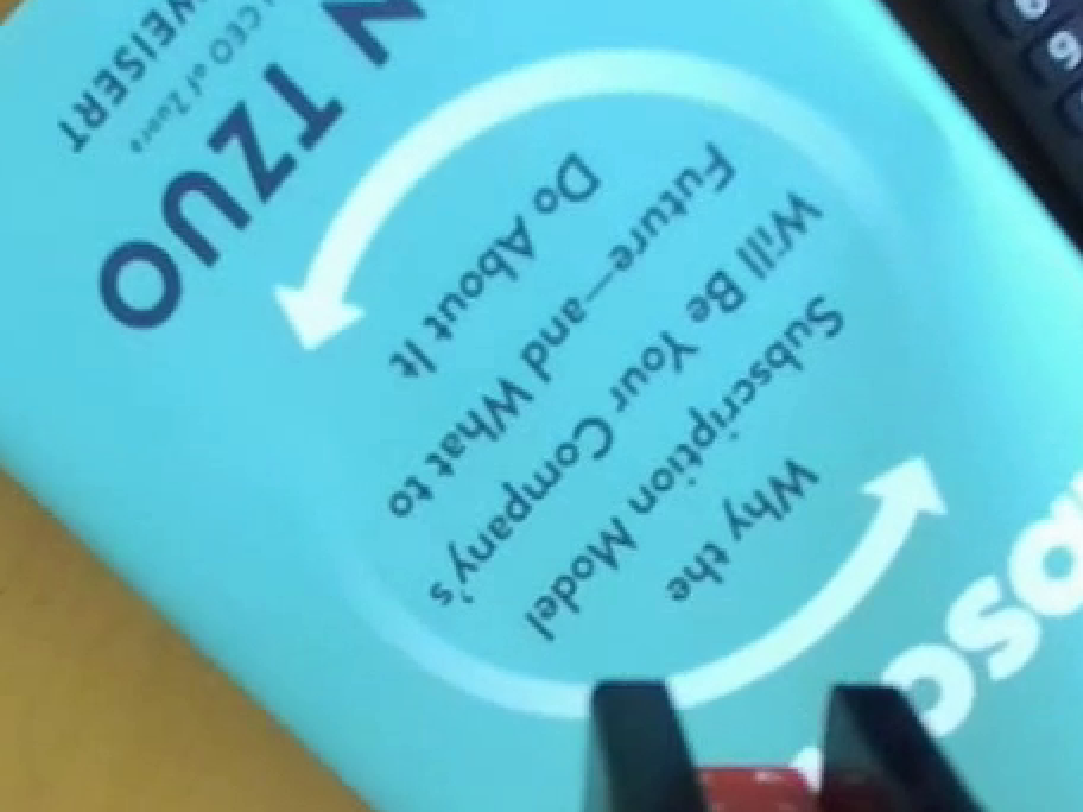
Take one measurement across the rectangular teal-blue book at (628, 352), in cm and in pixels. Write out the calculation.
Real size ≈ 15.8 cm
Edge pixels: (282, 720), (916, 48)
Apparent size = √((916 − 282)² + (720 − 48)²) = 924 px
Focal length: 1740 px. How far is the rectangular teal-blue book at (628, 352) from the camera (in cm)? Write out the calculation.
Distance = focal length × real size / apparent size = 1740 × 15.8 / 924 = 29.8 cm
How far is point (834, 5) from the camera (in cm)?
28.8
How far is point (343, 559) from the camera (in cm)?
30.4
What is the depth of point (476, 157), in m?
0.29
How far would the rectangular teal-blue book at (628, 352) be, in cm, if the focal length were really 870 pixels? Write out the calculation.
Distance = focal length × real size / apparent size = 870 × 15.8 / 924 = 14.9 cm
